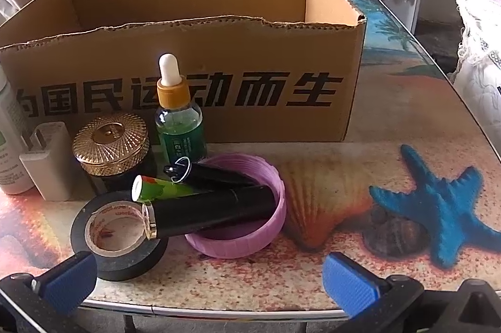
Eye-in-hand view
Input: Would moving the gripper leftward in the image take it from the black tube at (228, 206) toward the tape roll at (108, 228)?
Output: yes
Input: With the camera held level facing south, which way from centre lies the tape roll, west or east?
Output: east
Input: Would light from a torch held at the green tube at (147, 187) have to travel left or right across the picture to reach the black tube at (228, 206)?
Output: right
